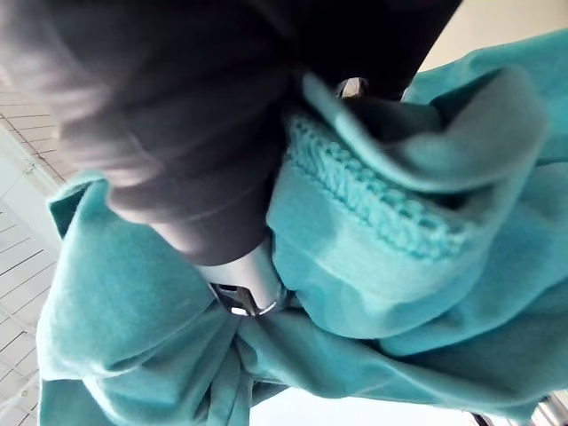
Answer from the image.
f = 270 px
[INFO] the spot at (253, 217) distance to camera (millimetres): 71
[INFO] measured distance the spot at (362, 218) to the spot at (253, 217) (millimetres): 28
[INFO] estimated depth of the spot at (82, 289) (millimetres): 79
